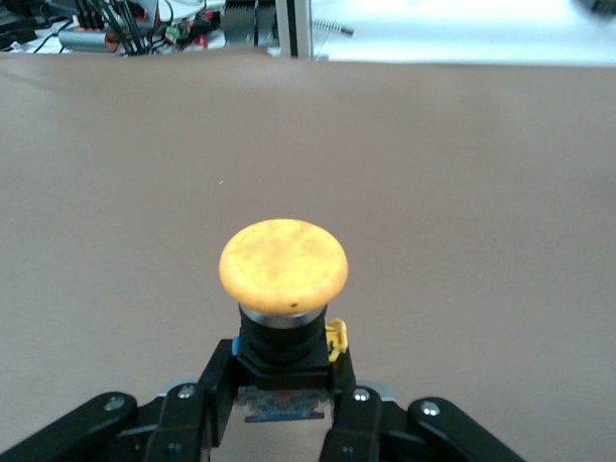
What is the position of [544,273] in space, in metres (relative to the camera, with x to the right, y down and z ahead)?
(0.155, 0.028, 0.253)

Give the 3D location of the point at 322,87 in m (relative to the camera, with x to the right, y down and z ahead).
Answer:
(0.016, -0.166, 0.451)

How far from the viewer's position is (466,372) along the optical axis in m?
0.212

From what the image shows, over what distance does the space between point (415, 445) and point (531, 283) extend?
0.610 feet

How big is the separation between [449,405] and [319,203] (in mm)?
218

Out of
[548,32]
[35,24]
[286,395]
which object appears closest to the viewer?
[286,395]

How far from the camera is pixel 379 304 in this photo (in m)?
0.245

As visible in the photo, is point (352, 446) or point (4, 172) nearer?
point (352, 446)

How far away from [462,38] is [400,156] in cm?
27.6

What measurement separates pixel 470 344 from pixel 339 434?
0.157 metres

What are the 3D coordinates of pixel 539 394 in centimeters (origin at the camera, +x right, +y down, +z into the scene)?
(12.0, 8.5, 20.1)

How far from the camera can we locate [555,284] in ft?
0.809

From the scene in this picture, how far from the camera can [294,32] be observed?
0.476 metres

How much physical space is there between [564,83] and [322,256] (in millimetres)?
446

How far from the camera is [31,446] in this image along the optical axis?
3.64 inches

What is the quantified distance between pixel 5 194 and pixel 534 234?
44.5 cm

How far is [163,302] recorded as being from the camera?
0.258 m

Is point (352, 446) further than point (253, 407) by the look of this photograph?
No

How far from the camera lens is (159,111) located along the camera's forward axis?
440mm

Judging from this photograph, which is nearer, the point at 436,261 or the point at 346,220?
the point at 436,261

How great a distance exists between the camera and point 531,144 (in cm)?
35.0

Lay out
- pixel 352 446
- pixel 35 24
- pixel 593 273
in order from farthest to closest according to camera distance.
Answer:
pixel 35 24
pixel 593 273
pixel 352 446

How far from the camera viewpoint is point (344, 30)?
0.528m
